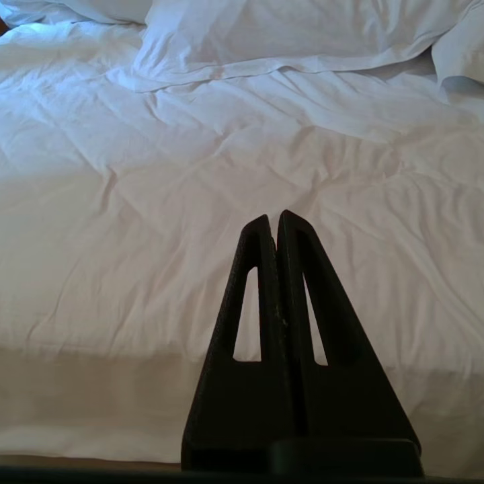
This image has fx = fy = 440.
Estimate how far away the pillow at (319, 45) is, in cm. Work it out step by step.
Physical size ≈ 60.8 cm
Endpoints: (142, 45), (430, 45)
Apparent size = 430 - 142 = 288 px
Depth = focal length * physical size / apparent size = 440 * 60.8 / 288 = 92.9 cm
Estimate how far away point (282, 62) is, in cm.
92.4
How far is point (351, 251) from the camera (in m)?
0.541
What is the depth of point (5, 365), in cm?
52.5
